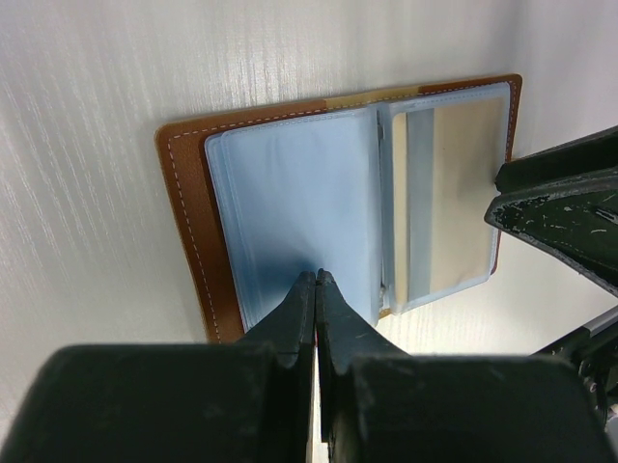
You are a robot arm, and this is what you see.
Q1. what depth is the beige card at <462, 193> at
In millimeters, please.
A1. 167 millimeters

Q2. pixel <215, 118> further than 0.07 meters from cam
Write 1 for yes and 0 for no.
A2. 1

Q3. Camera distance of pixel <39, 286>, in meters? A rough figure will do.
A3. 0.11 meters

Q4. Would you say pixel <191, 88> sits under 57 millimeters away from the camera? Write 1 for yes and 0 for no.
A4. 0

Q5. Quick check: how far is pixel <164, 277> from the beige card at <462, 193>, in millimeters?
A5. 127 millimeters

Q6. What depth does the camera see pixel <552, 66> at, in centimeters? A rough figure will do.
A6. 19 centimeters

